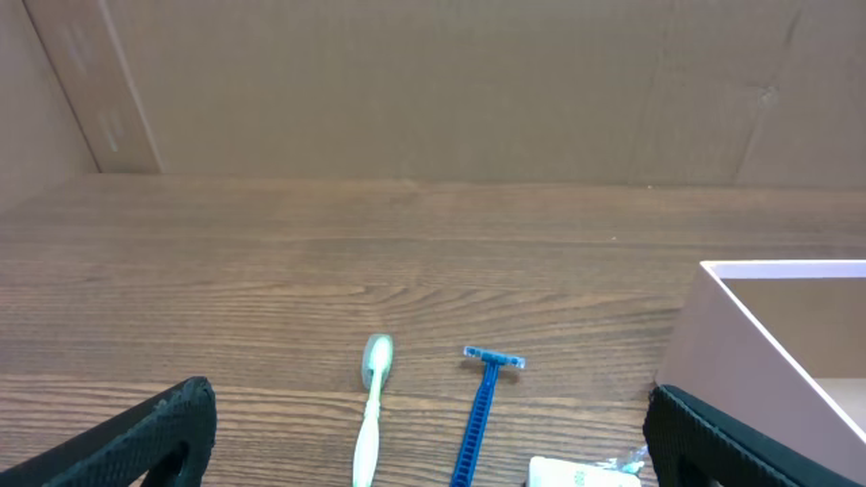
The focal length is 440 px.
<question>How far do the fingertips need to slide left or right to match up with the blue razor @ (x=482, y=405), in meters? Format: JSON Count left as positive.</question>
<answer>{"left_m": -0.031}</answer>
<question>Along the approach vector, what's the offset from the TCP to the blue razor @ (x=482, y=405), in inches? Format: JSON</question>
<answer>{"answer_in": 5.5}</answer>
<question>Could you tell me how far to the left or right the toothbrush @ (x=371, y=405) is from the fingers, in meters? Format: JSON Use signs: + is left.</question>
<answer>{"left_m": 0.039}</answer>
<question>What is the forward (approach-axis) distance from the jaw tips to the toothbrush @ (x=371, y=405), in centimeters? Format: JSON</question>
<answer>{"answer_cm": 13.1}</answer>
